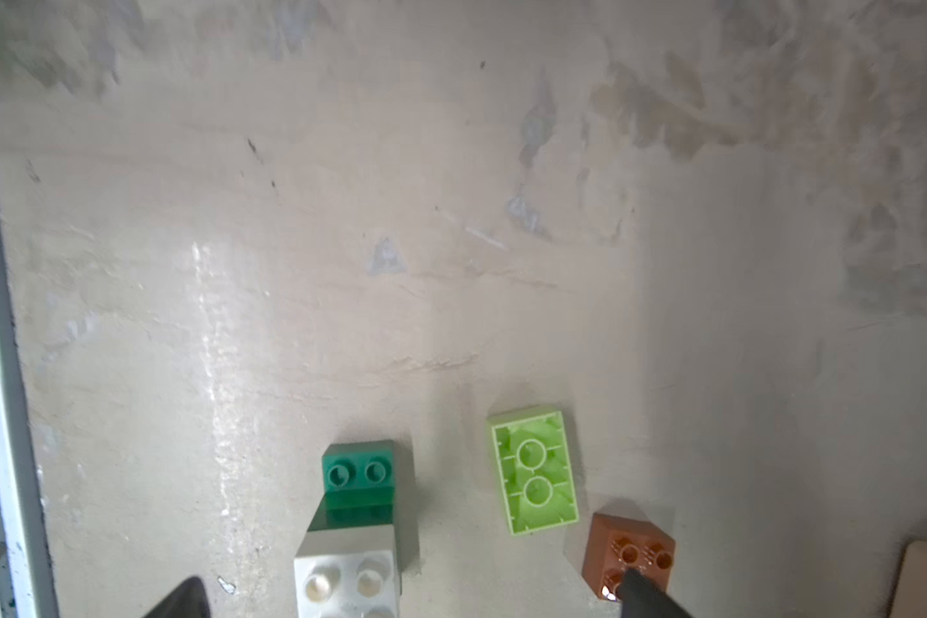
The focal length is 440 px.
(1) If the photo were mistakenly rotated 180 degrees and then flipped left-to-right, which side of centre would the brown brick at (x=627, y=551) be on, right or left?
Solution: Right
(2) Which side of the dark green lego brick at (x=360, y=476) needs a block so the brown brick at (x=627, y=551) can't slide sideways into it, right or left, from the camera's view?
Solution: Right
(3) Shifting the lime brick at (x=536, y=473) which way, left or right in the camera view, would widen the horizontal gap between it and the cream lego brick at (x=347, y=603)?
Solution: Right
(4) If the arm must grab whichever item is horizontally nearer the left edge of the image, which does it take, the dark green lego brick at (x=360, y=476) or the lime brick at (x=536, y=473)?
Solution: The dark green lego brick
